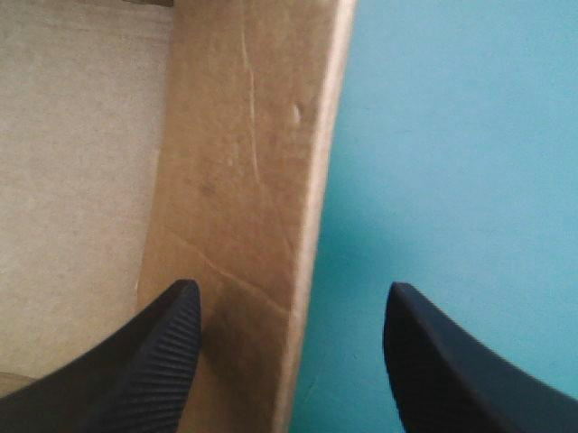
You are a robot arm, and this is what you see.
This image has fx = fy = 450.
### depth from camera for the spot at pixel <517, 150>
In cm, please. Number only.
19.0

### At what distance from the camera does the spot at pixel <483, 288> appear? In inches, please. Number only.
7.6

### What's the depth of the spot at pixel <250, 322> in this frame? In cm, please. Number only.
11.4

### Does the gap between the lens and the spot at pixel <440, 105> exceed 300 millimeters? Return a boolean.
False

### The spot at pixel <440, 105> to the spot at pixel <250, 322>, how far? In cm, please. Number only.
12.9

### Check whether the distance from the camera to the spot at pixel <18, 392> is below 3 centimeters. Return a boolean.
False

